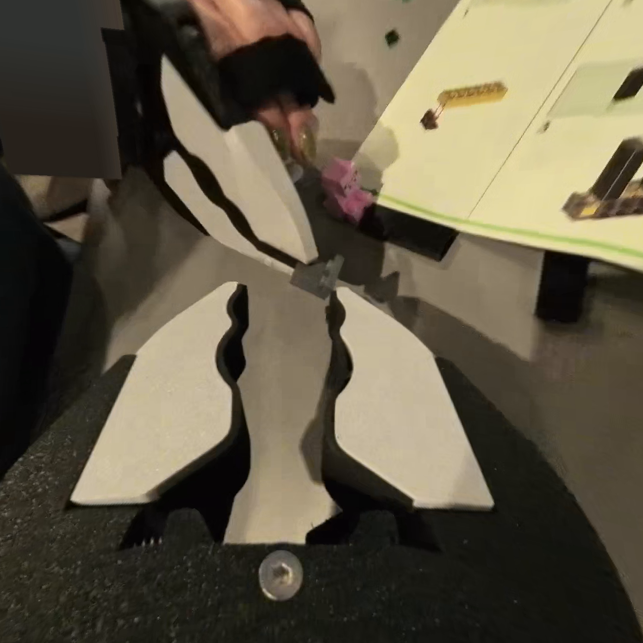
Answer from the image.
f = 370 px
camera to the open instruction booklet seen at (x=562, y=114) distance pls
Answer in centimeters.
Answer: Roughly 19.5cm from the viewpoint.
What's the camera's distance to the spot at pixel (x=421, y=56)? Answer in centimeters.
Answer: It's roughly 24.7cm from the lens.
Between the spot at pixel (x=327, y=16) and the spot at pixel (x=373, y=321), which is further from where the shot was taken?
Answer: That would be the spot at pixel (x=327, y=16).
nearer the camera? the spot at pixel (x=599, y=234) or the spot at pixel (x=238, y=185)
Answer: the spot at pixel (x=238, y=185)
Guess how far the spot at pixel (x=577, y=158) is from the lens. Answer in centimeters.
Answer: 18.2cm from the camera.
